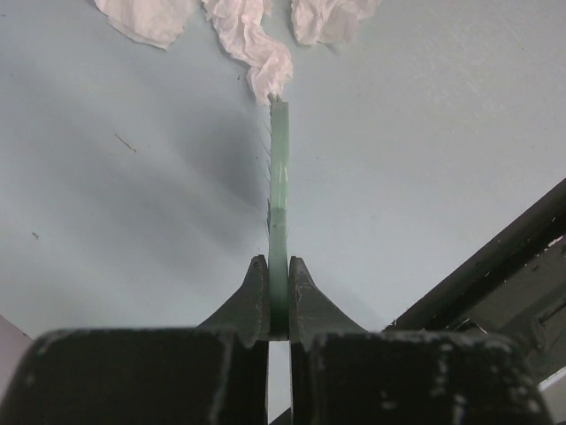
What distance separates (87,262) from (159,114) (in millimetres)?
171

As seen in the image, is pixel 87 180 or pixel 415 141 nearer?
pixel 415 141

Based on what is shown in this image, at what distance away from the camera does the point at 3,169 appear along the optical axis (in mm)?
332

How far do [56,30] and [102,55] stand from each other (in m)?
0.043

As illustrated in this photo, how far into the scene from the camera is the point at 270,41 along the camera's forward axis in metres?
0.290

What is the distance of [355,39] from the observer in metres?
0.291

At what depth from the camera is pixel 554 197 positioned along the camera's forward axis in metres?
0.322

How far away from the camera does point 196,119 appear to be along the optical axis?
31.2cm

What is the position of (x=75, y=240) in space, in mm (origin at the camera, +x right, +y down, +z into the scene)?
(-213, 25, 347)

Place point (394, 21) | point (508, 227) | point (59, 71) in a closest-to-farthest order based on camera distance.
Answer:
point (394, 21) < point (59, 71) < point (508, 227)

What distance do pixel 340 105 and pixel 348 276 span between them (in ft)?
0.537

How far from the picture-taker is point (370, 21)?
287mm

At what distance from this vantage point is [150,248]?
346 millimetres

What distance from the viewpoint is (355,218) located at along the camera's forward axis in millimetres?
330

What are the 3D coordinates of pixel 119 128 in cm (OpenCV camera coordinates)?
(-15.3, -8.0, 31.7)

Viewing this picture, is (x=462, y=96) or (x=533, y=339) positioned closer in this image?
(x=462, y=96)

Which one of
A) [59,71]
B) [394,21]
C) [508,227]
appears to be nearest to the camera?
[394,21]

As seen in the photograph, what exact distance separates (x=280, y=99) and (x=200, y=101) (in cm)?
7.2

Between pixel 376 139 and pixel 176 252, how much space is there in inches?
8.72

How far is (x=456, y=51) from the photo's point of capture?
29.0 cm

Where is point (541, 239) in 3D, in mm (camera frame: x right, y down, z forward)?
(249, 24, 333)

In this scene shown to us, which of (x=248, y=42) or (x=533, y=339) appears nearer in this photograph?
(x=248, y=42)

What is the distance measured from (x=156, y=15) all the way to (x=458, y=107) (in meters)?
0.271
